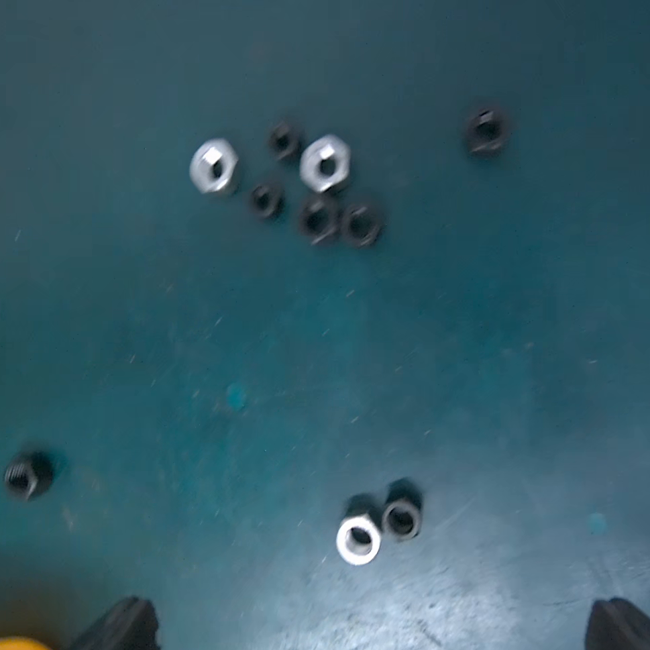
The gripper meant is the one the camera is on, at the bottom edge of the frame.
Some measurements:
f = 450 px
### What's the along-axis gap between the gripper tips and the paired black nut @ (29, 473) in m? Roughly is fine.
0.17 meters.

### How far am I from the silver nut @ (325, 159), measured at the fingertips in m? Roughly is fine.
0.23 meters.

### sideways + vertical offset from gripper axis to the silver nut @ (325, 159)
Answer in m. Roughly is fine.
Left 0.02 meters, up 0.07 meters.

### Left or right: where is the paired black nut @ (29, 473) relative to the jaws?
Left.

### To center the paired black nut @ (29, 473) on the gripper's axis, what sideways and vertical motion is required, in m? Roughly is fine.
Left 0.21 meters, down 0.09 meters.

